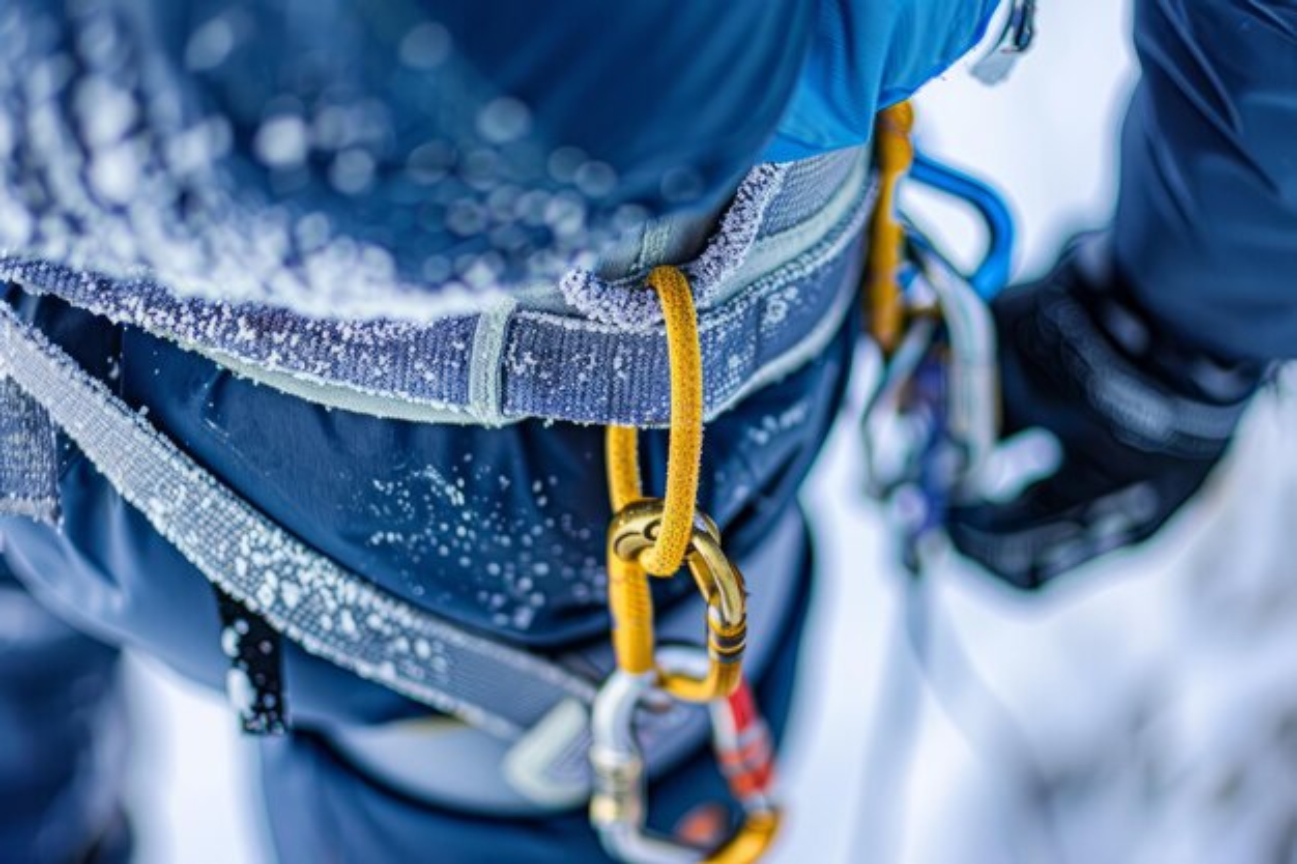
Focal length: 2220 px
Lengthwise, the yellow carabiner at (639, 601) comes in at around 3 in.
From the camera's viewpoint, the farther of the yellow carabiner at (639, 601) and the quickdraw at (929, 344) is the quickdraw.
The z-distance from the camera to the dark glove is 44 in.
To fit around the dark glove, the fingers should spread 4 in.
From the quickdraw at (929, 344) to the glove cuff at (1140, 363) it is 4 in.
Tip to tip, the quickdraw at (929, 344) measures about 9 in.
